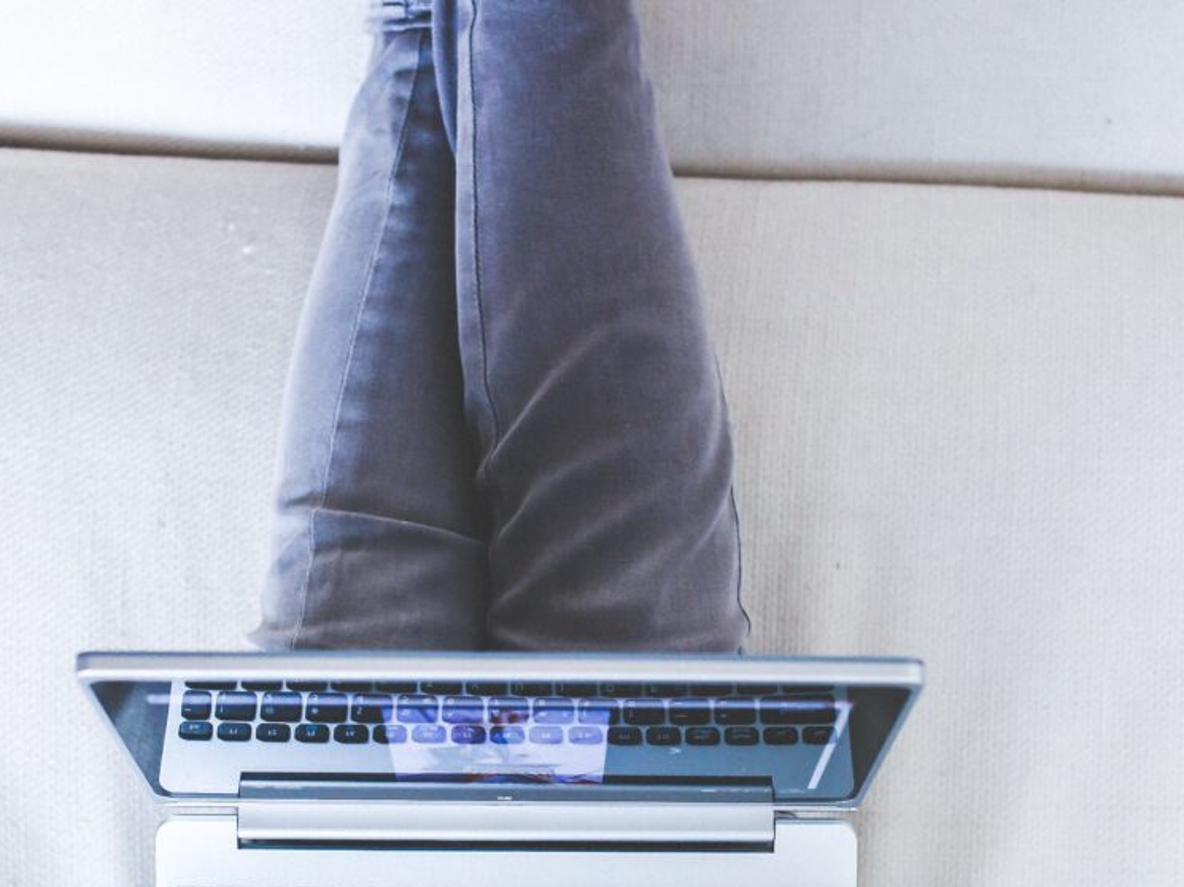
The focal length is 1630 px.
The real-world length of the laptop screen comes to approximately 29.6 cm.
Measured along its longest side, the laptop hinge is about 21.0 cm.
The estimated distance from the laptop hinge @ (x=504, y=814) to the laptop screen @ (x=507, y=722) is 5.2 cm.
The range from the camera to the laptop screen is 61.2 cm.
